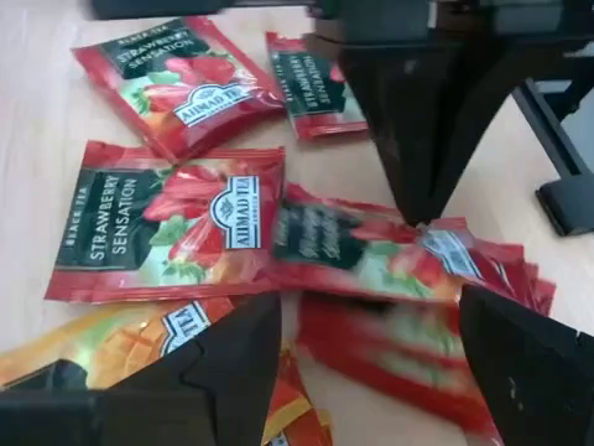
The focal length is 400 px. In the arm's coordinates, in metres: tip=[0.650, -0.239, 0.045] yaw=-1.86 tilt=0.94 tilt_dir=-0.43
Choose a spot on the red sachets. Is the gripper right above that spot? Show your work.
Red sachets: pixel (401, 253)
Spot straight below the gripper: (346, 329)
Offset right in the image ≈ 0.016 m
Offset up in the image ≈ 0.021 m
Image right, in the arm's axes = (cos(yaw), sin(yaw)) = (cos(-1.86), sin(-1.86)) = (-0.285, -0.958)
Image up, in the arm's axes = (-sin(yaw), cos(yaw)) = (0.958, -0.285)
Move = offset right × image right + offset up × image up = 0.016 × (-0.285, -0.958) + 0.021 × (0.958, -0.285) = (0.016, -0.021) m
New position = tip + move = (0.650, -0.239) + (0.016, -0.021) = (0.666, -0.260) m
Length of the move = √(0.016² + (-0.021)²) = 0.026 m
Lined up (within 0.02 m)? 0.026 ≥ 0.02, so no
